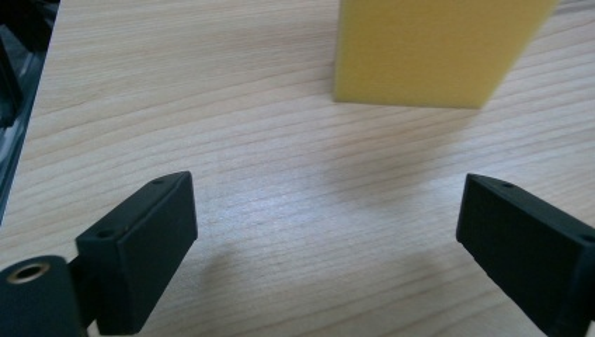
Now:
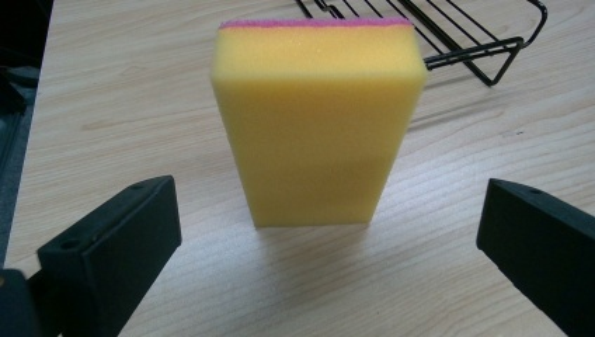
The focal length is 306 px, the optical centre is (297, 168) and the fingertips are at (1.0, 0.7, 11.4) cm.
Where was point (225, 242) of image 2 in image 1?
[295, 114]
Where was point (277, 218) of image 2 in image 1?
[365, 94]
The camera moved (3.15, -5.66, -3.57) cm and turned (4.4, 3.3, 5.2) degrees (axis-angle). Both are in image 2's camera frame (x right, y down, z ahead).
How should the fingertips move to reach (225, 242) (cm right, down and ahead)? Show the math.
Match in image 1: (295, 114)
Lens distortion: small
With the camera's turn undone = (295, 114) rotated by (-4.4, -3.3, -5.2) degrees = (274, 139)
Disparity in y = 139 - 242 = -103 px
Pixels from centre = 139 - 168 = -29 px
Depth = (focal length * move down - pixels from centre * move ahead) / disparity = (306 * (-5.66) - (-29) * (-3.57)) / (-103) = (-1731.96 - 103.53) / (-103) = -1835.49 / (-103) = 17.8 cm
Right of the camera = (x - centre x) * depth / focal length = (225 - 297) * 17.8 / 306 = -4.2 cm
Down from the camera = (y - centre y) * depth / focal length = (242 - 168) * 17.8 / 306 = 4.3 cm
Offset = (right, down, depth) - fingertips = (-4.2, 4.3, 17.8) - (1.0, 0.7, 11.4) = (-5.2, 3.6, 6.4) cm
If I closed now, would that point be between the fingertips? no
